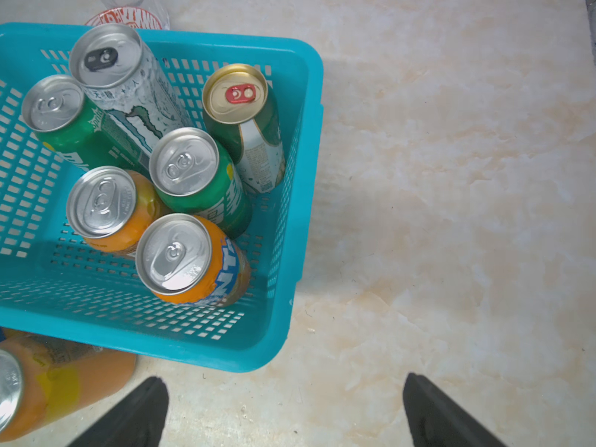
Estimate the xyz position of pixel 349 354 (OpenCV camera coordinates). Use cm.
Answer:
(5.2, 12.5, 25.3)

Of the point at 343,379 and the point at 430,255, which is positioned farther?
the point at 430,255

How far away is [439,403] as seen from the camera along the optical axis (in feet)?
0.24

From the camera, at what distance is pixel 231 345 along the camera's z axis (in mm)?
170

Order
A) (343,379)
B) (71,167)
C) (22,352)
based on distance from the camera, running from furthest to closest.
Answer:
(71,167)
(343,379)
(22,352)

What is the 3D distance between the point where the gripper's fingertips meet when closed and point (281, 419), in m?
0.19

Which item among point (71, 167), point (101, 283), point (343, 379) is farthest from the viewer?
point (71, 167)

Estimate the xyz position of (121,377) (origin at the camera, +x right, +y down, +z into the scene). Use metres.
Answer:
(-0.172, 0.140, 0.229)

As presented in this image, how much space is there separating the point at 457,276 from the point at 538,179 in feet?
0.47

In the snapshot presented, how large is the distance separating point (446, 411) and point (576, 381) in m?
0.29

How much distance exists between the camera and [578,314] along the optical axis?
25.8 centimetres

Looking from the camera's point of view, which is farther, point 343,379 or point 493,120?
point 493,120

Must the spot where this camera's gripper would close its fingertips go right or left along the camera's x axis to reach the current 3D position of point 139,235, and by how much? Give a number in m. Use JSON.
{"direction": "left", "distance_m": 0.115}

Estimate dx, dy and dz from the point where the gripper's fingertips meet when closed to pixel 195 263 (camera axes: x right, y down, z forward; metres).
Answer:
(-0.066, -0.030, 0.074)

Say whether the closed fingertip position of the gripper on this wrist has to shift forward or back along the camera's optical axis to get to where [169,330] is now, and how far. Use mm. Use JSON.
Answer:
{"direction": "forward", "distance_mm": 87}

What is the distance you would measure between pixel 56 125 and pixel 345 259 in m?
0.29

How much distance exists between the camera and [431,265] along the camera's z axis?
27.4 centimetres

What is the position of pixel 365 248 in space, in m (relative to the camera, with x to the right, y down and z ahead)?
(0.074, 0.027, 0.281)

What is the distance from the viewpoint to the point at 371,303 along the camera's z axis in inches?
10.44

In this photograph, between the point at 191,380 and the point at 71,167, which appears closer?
the point at 191,380

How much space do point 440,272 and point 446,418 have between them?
23.2cm

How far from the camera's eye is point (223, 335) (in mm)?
186

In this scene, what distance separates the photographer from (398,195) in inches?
11.66

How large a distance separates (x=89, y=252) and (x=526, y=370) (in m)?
0.48

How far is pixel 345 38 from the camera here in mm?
360

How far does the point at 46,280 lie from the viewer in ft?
0.84

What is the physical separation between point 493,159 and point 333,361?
0.28 meters
